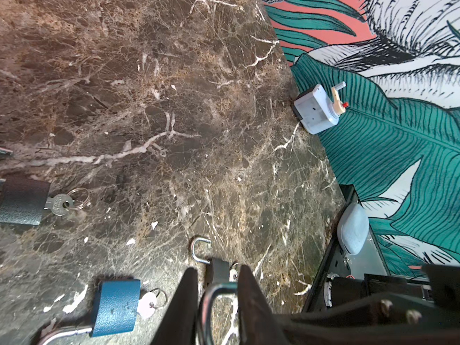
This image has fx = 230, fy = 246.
Query: Suppose a lens blur is added that grows stronger with distance from the camera. Which of the key located at [60, 205] or the shackle located at [202, 307] would be more blurred?
Result: the key
Query: Would a person facing the camera see the key located at [60, 205] to the right of the shackle located at [202, 307]?
Result: yes
Query: After a horizontal flip of the picture, which one should I tell a viewer is the rightmost, the key located at [60, 205] or the shackle located at [202, 307]?
Result: the key
